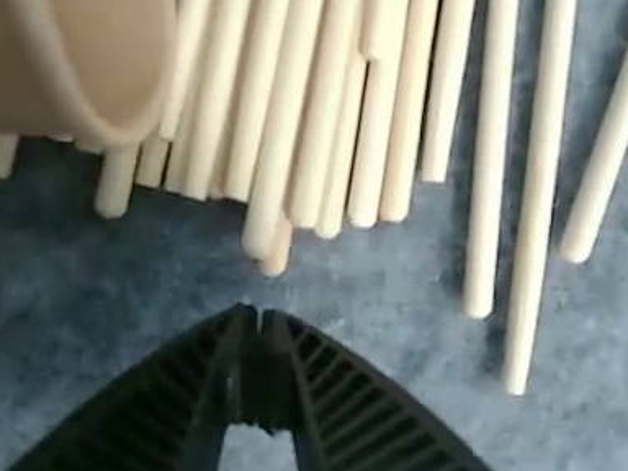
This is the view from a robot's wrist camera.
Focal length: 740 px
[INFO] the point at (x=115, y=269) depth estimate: 0.147 m
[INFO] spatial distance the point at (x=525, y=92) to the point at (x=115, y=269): 0.096 m
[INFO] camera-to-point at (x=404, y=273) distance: 0.156 m
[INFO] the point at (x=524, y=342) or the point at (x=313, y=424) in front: the point at (x=313, y=424)
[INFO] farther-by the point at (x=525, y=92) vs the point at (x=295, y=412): 0.049 m
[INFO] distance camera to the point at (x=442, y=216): 0.158 m
